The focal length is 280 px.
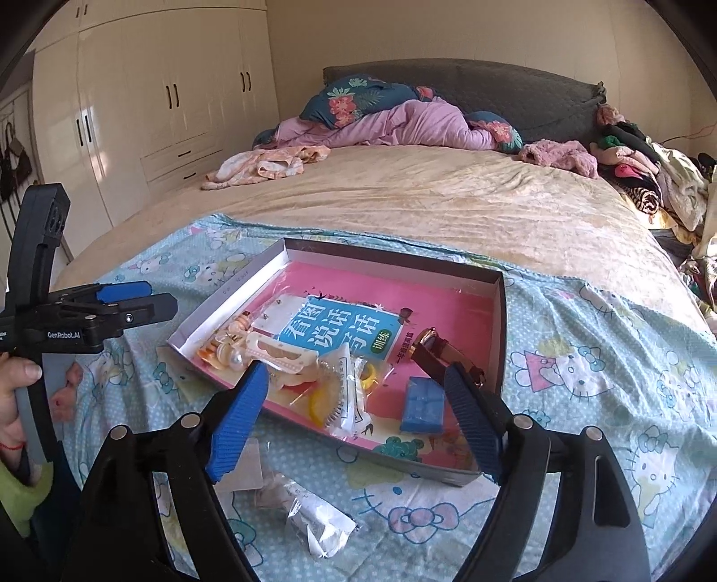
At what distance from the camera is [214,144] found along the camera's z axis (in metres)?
1.93

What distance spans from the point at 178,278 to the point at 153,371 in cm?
20.1

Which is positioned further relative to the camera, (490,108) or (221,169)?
(490,108)

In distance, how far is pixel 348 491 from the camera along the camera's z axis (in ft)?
0.51

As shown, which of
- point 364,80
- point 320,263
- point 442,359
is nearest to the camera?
point 442,359

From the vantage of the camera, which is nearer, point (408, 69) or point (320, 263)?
point (320, 263)

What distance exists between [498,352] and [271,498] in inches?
8.27

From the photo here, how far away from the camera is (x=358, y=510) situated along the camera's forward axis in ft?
0.47

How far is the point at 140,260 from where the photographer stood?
1.541ft

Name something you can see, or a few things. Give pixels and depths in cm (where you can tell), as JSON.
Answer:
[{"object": "wardrobe", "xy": [148, 103]}, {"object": "brown watch", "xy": [442, 354]}, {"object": "shallow box", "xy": [500, 323], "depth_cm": 23.8}, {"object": "bagged yellow ring", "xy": [341, 394]}, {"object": "pearl hair clip", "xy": [231, 354], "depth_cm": 23.7}]

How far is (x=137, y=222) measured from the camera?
770 mm

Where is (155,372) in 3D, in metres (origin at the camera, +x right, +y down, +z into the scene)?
(-0.223, 0.087, 0.238)

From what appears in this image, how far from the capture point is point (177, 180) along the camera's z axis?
5.779 feet

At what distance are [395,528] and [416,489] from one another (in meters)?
0.03

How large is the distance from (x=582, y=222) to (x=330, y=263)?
615mm

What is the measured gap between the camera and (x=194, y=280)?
0.38 metres

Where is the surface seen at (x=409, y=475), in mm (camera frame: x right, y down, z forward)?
(39, 131, 164)

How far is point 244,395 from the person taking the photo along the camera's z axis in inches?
3.61
